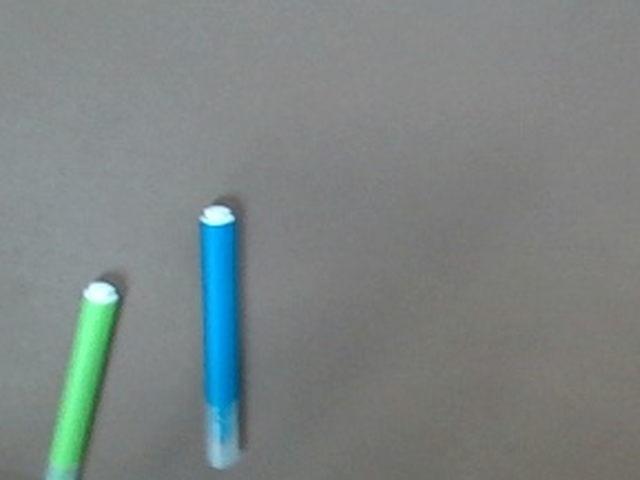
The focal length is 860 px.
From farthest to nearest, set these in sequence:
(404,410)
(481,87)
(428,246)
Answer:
(404,410) > (428,246) > (481,87)

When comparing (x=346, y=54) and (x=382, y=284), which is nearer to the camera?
(x=346, y=54)

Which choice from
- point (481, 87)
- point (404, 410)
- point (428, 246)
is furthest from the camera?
point (404, 410)

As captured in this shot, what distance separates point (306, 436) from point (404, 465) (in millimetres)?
52

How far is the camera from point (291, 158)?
15.63 inches

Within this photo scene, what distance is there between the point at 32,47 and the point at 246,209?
118mm

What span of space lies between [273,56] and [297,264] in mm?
98

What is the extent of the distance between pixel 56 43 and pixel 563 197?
0.240 m

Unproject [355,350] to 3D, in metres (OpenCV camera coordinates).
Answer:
(0.018, 0.054, 0.423)

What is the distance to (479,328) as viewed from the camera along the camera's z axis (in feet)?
1.362

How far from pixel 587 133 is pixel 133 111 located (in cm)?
20.7

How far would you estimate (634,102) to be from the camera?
1.235 ft

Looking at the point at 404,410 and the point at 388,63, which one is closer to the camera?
the point at 388,63

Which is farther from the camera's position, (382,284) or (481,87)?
(382,284)

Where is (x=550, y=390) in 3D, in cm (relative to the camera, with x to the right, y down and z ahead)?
(11.6, 7.5, 42.2)

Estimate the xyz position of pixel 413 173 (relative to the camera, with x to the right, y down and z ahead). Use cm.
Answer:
(4.4, -3.1, 39.5)

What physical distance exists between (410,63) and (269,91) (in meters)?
0.065

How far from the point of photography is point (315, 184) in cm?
40.0

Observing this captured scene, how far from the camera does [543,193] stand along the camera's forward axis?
39.2 cm

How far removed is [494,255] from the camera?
1.324 feet

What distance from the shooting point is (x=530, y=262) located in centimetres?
40.3

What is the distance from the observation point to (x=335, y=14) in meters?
0.376

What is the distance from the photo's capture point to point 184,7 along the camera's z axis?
0.381m
